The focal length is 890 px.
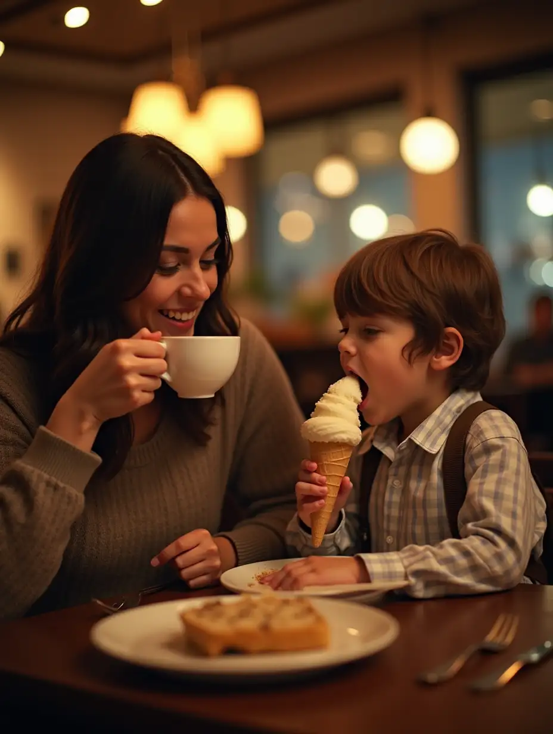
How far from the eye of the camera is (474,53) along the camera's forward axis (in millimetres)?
6773

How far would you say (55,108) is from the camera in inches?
338

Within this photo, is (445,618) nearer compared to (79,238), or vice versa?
(445,618)

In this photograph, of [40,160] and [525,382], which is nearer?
[525,382]

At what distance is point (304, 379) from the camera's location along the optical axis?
5.71 meters

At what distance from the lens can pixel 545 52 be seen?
6418mm

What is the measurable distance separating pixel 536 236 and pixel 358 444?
19.0 ft

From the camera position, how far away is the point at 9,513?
130 cm

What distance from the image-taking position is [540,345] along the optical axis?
6.43 metres

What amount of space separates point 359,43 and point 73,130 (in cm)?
301

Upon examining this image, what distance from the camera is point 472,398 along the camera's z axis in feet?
5.40

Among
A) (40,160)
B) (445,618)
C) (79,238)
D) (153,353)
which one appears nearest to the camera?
(445,618)

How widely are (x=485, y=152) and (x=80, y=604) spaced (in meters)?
6.33

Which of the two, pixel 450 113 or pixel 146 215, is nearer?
pixel 146 215

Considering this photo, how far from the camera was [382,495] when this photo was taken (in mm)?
1629

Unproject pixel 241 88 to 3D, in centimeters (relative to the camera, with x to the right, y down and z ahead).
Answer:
(-17, -137, 438)

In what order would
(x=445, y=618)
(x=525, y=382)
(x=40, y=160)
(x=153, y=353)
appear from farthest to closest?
(x=40, y=160), (x=525, y=382), (x=153, y=353), (x=445, y=618)

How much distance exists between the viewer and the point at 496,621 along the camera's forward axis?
44.8 inches

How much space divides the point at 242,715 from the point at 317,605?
28 cm

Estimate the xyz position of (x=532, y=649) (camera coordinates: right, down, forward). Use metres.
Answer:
(0.29, 0.32, 1.01)

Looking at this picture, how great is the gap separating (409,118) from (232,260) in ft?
18.9

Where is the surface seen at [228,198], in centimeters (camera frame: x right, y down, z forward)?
(-47, -165, 871)

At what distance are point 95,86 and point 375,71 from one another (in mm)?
2908
